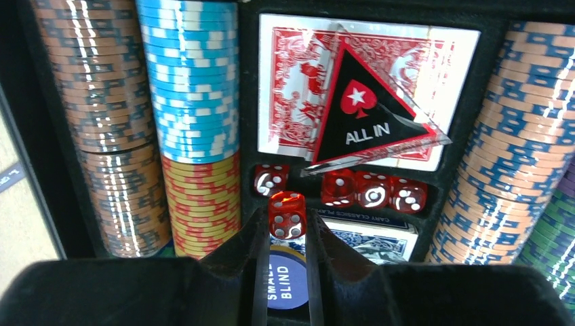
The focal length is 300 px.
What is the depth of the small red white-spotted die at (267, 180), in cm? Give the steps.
Physical size ≈ 1.8 cm
Edge pixels: (254, 180), (286, 181)
Size in the image = √((286 − 254)² + (181 − 180)²) = 32 px
Distance = focal length × physical size / size in the image = 300 × 1.8 / 32 = 16.9 cm
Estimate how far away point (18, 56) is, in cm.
12.7
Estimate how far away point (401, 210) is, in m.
0.159
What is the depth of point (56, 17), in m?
0.112
